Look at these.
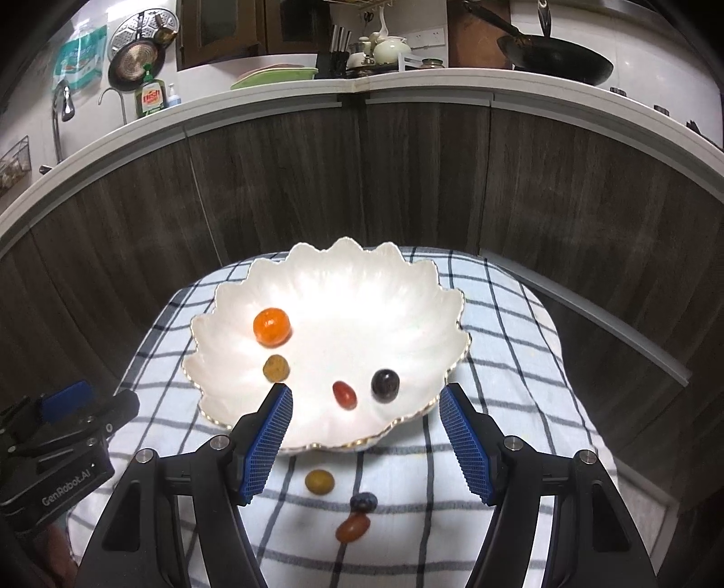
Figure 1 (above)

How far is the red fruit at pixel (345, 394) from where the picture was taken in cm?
Approximately 24.6cm
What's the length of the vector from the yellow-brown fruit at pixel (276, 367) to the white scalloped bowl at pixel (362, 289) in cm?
Approximately 15.3cm
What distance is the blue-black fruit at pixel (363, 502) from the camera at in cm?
Approximately 17.3cm
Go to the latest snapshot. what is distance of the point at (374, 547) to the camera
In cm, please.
Approximately 15.3cm
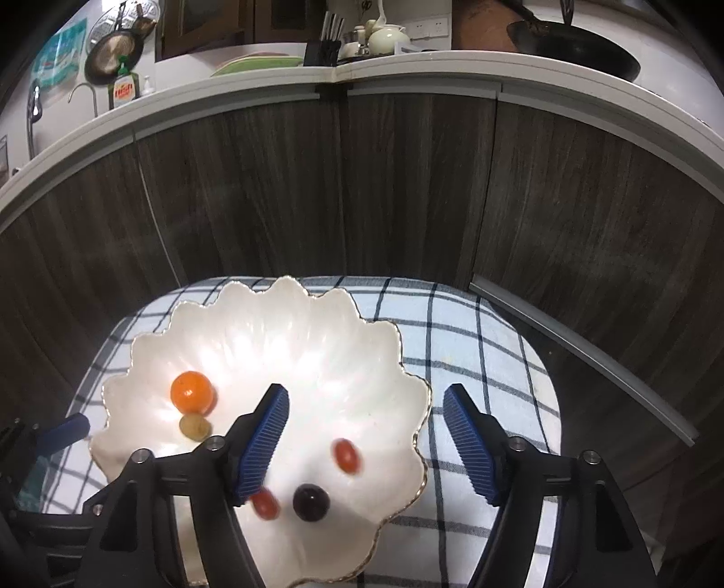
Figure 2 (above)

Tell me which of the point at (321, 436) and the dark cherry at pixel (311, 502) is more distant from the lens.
The point at (321, 436)
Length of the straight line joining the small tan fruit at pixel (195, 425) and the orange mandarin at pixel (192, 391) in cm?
Approximately 3.1cm
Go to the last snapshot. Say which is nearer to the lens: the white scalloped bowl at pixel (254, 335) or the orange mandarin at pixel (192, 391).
The orange mandarin
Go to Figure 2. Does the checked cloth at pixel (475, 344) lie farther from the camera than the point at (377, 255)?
No
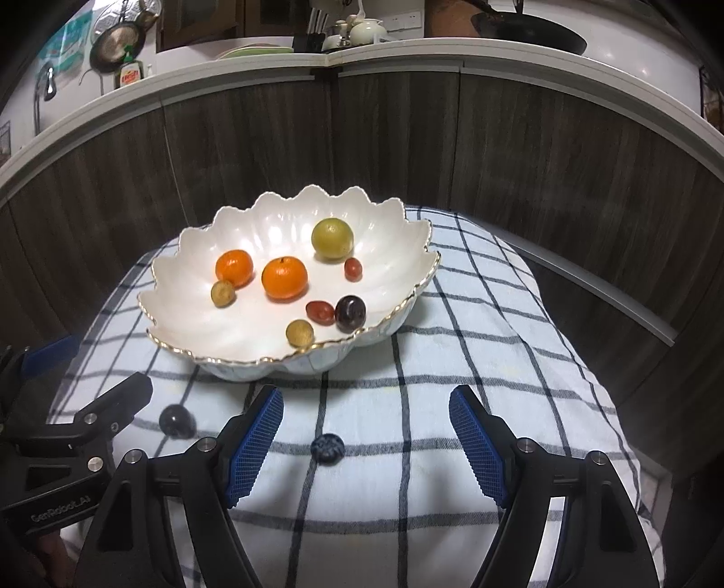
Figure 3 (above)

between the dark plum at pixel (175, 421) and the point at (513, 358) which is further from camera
The point at (513, 358)
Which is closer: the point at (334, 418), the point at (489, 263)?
The point at (334, 418)
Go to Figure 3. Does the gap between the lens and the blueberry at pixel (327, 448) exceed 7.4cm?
Yes
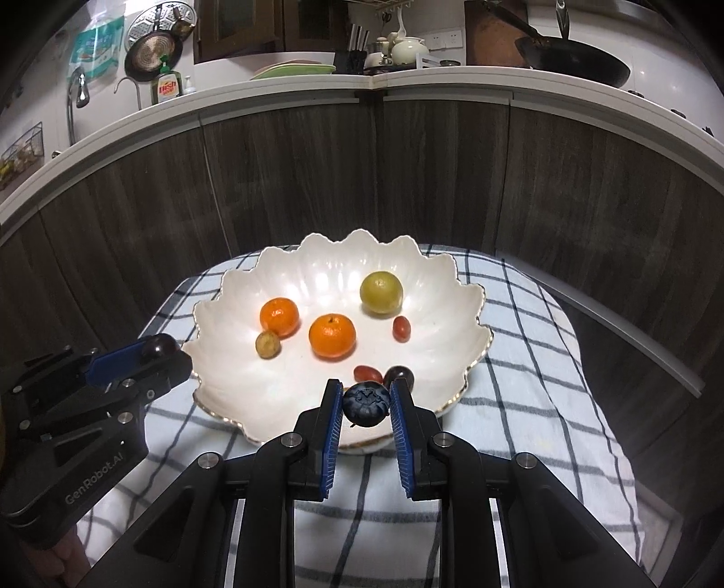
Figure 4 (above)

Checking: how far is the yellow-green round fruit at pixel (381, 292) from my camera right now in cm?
Approximately 29.7cm
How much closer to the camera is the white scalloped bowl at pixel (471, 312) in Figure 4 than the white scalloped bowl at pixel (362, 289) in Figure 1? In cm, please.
11.4cm
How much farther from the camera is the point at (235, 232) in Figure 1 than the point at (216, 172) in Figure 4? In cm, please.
11.3cm
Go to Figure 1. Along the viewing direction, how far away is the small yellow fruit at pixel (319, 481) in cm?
Approximately 18.5cm
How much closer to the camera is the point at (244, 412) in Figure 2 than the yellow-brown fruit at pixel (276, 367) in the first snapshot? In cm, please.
3.6cm
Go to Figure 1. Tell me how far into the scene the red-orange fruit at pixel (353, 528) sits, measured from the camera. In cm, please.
Approximately 15.7cm
